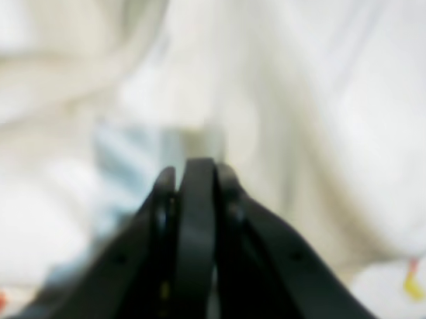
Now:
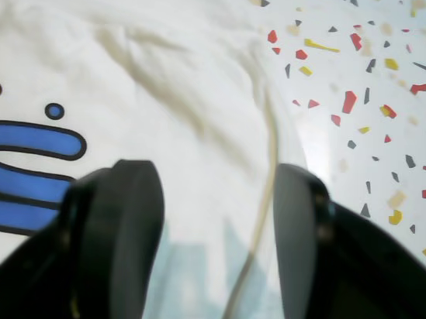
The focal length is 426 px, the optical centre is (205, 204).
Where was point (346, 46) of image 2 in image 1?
out of view
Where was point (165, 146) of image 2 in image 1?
out of view
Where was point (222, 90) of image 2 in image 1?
out of view
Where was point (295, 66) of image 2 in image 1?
out of view
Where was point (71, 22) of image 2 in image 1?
out of view
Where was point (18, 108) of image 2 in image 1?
out of view
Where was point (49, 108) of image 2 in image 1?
out of view
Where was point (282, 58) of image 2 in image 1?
out of view
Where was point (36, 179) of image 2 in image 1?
out of view
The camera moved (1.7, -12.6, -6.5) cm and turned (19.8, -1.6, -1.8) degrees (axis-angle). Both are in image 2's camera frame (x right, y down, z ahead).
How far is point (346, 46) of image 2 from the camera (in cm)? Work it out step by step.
Match in image 1: out of view, so can't triangulate
Depth ~ 33.3 cm
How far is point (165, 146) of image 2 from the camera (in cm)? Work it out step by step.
Match in image 1: out of view, so can't triangulate
Depth ~ 26.7 cm
